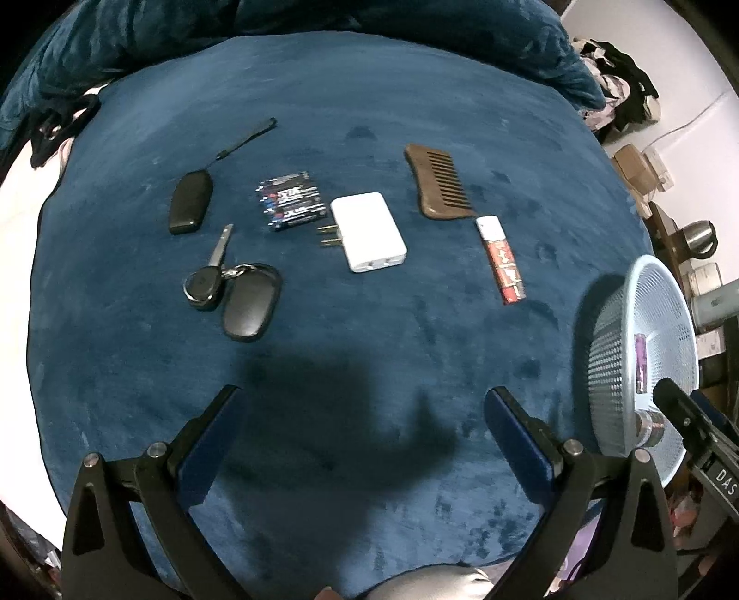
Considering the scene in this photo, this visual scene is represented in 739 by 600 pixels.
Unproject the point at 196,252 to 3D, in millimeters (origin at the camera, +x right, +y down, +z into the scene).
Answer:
(-133, -43, 190)

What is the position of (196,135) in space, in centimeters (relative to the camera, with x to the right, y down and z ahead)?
(-18.5, -18.7, 22.5)

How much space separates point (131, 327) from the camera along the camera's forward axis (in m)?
0.16

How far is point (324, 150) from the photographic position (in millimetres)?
241

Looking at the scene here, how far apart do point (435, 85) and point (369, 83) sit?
0.11 metres

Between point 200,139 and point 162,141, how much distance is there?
0.181 feet

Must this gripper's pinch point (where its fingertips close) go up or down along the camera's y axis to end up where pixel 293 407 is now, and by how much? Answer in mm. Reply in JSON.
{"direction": "down", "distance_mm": 30}

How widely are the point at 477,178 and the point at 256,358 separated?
271 mm

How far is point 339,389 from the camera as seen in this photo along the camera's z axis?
182mm

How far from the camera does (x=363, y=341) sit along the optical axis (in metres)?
0.19

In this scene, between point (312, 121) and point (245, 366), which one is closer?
point (245, 366)

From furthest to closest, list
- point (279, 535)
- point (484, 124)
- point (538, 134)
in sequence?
point (538, 134), point (484, 124), point (279, 535)

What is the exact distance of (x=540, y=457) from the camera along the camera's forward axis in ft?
0.21

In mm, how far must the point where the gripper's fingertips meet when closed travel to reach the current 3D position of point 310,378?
64

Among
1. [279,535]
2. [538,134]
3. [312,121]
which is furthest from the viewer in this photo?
[538,134]

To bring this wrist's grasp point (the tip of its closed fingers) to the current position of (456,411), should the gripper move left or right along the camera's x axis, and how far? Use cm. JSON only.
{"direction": "right", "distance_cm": 6.4}

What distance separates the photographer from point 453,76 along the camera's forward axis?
0.35 meters

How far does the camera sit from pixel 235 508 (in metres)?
0.14

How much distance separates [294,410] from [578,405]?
0.25 meters

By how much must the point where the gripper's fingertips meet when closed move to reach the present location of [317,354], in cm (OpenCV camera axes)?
(-3.3, -0.4, 5.6)

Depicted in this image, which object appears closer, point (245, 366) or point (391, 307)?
point (245, 366)

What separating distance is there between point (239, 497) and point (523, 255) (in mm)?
310

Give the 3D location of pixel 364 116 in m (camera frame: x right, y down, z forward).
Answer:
(-0.004, -0.216, 0.268)

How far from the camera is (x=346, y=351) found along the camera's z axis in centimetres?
19.0

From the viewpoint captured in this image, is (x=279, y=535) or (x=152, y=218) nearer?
(x=279, y=535)

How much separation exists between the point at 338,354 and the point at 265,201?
0.436 ft

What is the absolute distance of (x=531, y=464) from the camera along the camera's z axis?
6.7 cm
